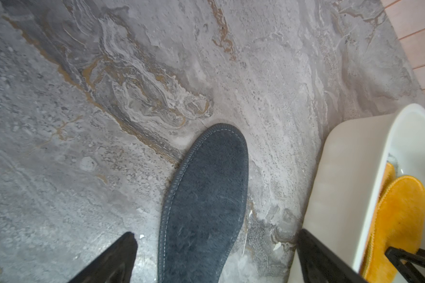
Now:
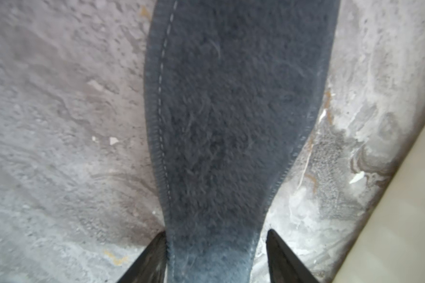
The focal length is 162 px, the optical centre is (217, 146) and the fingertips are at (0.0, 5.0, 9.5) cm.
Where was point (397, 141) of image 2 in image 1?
[295, 222]
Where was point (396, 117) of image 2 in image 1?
[290, 210]
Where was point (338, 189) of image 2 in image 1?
[267, 255]
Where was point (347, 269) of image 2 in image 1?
out of view
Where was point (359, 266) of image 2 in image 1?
out of view
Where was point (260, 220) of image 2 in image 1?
out of view
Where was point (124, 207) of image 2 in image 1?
[138, 277]
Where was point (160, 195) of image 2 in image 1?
[159, 267]
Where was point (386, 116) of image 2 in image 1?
[284, 210]
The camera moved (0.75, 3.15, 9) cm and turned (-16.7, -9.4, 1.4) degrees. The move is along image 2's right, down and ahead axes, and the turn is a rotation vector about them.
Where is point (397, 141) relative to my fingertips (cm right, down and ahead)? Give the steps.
Match in image 1: (295, 222)
Lens distortion: small
With the camera's turn undone = (295, 222) rotated by (16.7, 9.4, -1.4) degrees = (323, 172)
Disparity in x = 323 - 397 = -74 px
Pixels from centre = 323 - 217 = 106 px
Depth = (focal length * move right - pixels from centre * move ahead) / disparity = (162 * 0.75 - 106 * 9) / (-74) = (121.5 - 954) / (-74) = -832.5 / (-74) = 11.2 cm
Right of the camera = (x - centre x) * depth / focal length = (397 - 217) * 11.2 / 162 = 12.4 cm
Down from the camera = (y - centre y) * depth / focal length = (141 - 146) * 11.2 / 162 = -0.3 cm
Offset = (right, down, depth) - fingertips = (12.4, -0.3, 11.2) - (0.0, 5.0, 9.5) = (12.4, -5.3, 1.7) cm
Between the fingers? no
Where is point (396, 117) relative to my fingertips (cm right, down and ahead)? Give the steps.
Match in image 1: (290, 210)
Lens distortion: small
With the camera's turn undone = (290, 210) rotated by (16.7, 9.4, -1.4) degrees = (319, 161)
Disparity in x = 319 - 396 = -77 px
Pixels from centre = 319 - 217 = 102 px
Depth = (focal length * move right - pixels from centre * move ahead) / disparity = (162 * 0.75 - 102 * 9) / (-77) = (121.5 - 918) / (-77) = -796.5 / (-77) = 10.3 cm
Right of the camera = (x - centre x) * depth / focal length = (396 - 217) * 10.3 / 162 = 11.4 cm
Down from the camera = (y - centre y) * depth / focal length = (117 - 146) * 10.3 / 162 = -1.8 cm
Offset = (right, down, depth) - fingertips = (11.4, -1.8, 10.3) - (0.0, 5.0, 9.5) = (11.4, -6.8, 0.8) cm
Between the fingers? no
